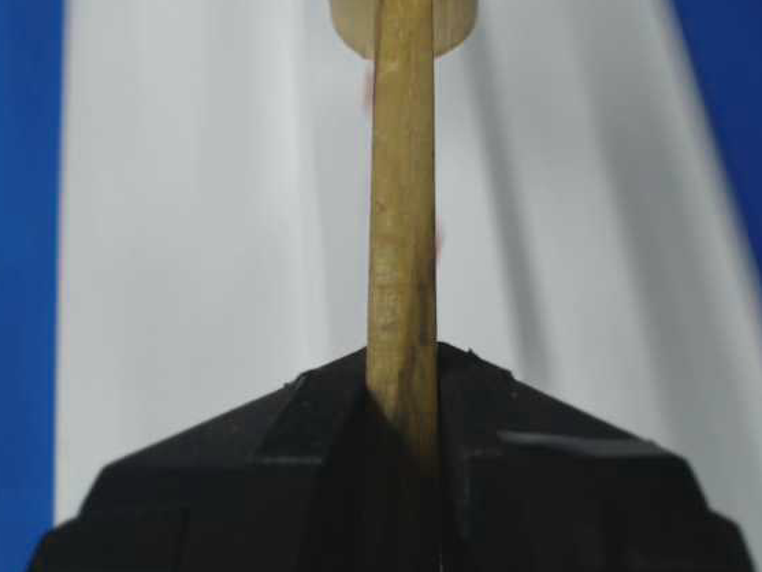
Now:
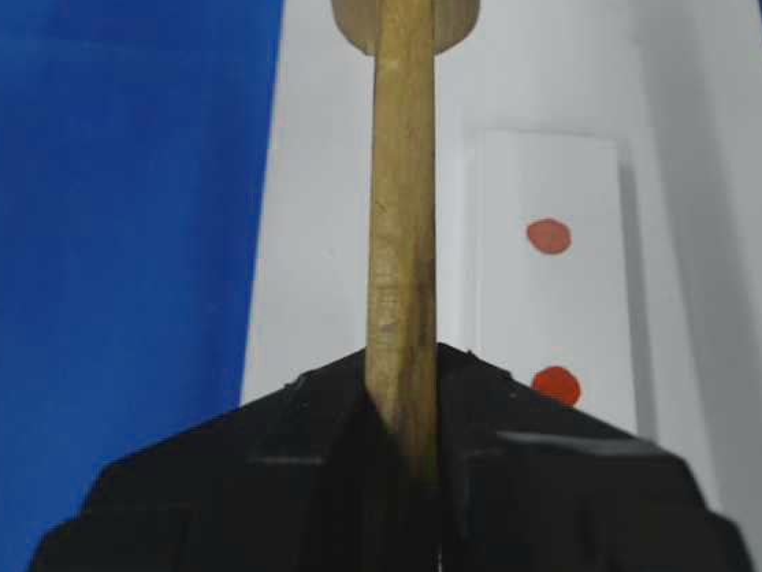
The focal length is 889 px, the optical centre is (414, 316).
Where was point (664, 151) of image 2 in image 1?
out of view
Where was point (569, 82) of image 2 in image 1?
out of view
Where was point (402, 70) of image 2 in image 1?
moved
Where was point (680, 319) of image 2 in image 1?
[514, 31]
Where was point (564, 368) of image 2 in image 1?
hidden
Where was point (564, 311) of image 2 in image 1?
hidden
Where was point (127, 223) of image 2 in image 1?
out of view
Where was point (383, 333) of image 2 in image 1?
moved
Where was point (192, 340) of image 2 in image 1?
[3, 112]
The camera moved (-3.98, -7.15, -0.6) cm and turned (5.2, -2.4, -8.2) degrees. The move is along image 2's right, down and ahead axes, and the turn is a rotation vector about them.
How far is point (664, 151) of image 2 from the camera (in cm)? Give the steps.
Match in image 1: out of view, so can't triangulate
Depth by eye ≈ 38.5 cm
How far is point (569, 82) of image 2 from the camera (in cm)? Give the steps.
Match in image 1: out of view, so can't triangulate
Depth by eye ≈ 39.7 cm
